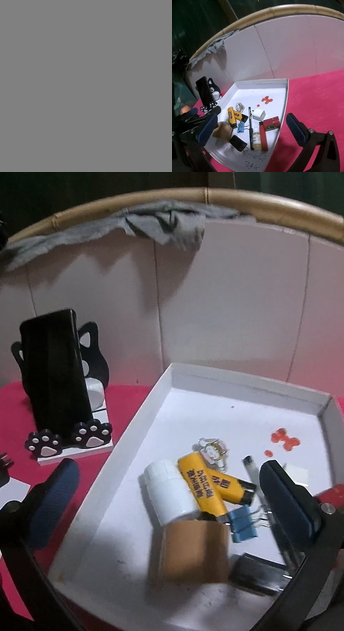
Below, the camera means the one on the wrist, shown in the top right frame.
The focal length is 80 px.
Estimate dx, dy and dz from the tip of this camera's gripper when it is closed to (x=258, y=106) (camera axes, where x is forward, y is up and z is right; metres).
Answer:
(0.143, -0.027, 0.012)

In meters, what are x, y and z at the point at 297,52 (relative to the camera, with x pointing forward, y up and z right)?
(0.257, 0.121, 0.145)

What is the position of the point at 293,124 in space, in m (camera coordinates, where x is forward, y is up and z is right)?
(0.087, -0.047, 0.045)

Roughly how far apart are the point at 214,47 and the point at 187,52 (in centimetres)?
36.9

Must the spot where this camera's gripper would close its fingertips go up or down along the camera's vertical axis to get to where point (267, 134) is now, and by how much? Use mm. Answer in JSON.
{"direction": "down", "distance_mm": 81}

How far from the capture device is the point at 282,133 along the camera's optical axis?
6.69 inches

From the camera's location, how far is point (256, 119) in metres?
0.229

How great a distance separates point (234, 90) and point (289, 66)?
0.881 ft

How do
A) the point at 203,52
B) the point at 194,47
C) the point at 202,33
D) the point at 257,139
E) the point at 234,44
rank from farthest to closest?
the point at 194,47, the point at 202,33, the point at 203,52, the point at 234,44, the point at 257,139

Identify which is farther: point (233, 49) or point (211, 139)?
point (233, 49)

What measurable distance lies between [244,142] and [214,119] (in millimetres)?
121

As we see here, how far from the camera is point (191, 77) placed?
410mm

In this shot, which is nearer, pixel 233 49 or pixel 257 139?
pixel 257 139

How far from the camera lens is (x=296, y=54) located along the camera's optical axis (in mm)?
262

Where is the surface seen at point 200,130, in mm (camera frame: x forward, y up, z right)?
(57, -45, -58)

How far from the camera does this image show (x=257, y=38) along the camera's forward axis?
253 millimetres

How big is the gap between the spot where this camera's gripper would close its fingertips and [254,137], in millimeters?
90

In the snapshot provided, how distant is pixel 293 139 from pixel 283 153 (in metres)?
0.041

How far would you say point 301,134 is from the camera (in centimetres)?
6.5

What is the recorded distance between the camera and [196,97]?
0.506 metres

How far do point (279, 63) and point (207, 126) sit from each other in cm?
29.6

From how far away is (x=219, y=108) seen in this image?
0.169 metres

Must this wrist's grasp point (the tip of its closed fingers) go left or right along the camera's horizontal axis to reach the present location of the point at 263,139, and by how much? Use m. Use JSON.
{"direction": "right", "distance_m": 0.023}

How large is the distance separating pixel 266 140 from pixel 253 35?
12.58 inches

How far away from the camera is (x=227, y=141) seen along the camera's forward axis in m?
0.175

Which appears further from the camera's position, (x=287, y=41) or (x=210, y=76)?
(x=210, y=76)

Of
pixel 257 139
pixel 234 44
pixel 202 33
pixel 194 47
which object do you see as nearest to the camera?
pixel 257 139
